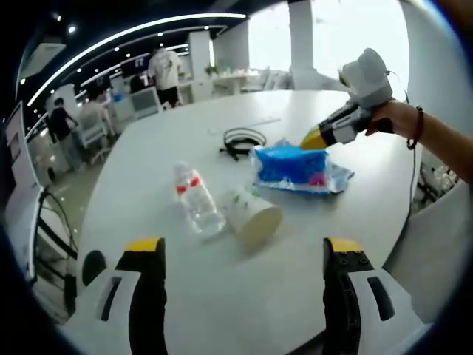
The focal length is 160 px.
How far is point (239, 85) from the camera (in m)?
3.21
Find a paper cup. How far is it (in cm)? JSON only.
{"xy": [255, 218], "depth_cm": 18.5}
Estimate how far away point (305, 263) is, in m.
0.18
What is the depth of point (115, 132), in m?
2.64
